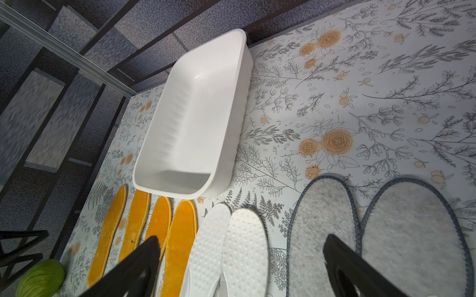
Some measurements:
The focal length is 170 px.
The lateral move that lines the hand up with the orange insole at (x=182, y=232) is 0.115 m to the left.
The camera's distance to the orange insole at (x=182, y=232) comes out to 0.327 m.
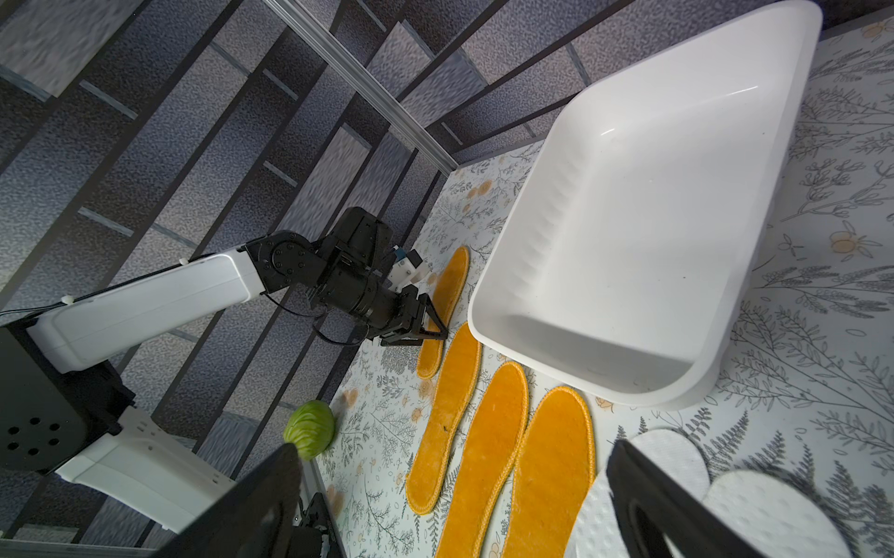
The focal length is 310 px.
The lateral move that lines the hand up with the orange insole at (x=501, y=417) is 0.054 m to the right.
The camera's distance to the orange insole at (x=501, y=417) comes out to 0.352 m.
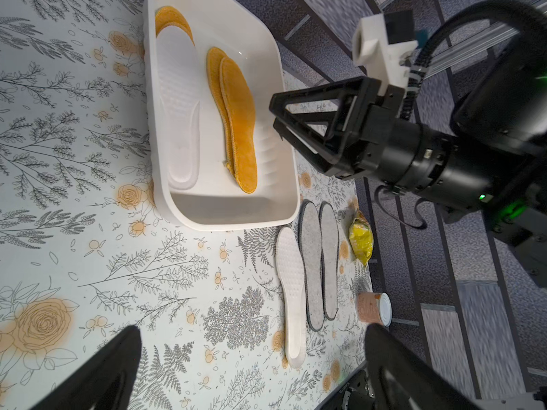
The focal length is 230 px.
The lateral move that lines the hand up with the white insole at (x=179, y=71) is 0.098 m to the left.
The camera's distance to the white insole at (x=179, y=71) comes out to 0.323 m.
